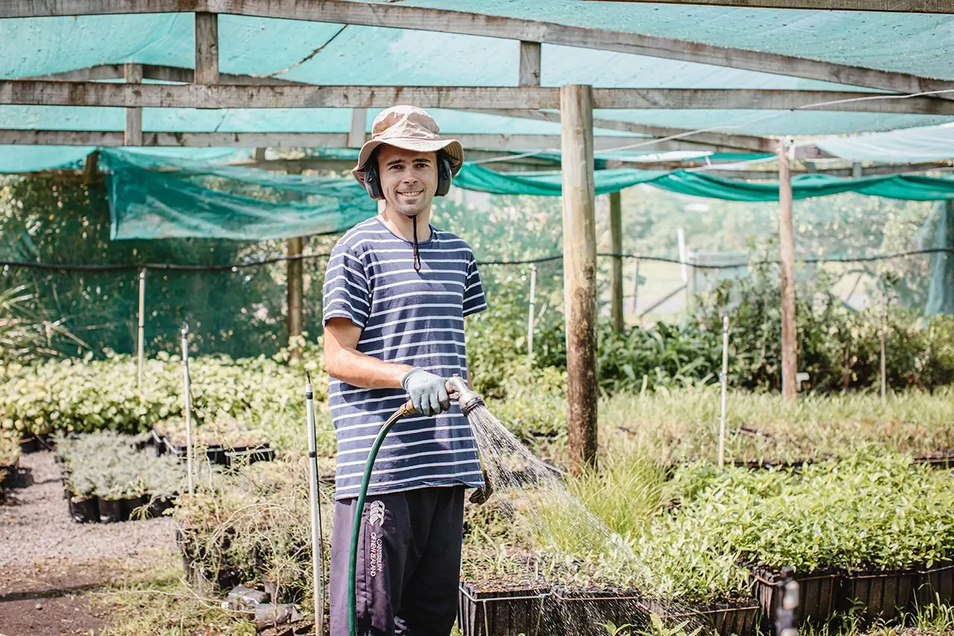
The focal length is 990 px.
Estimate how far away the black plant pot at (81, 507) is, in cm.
576.6
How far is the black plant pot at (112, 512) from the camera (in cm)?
575.0
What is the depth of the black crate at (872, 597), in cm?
391.8
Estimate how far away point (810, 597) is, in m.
3.84
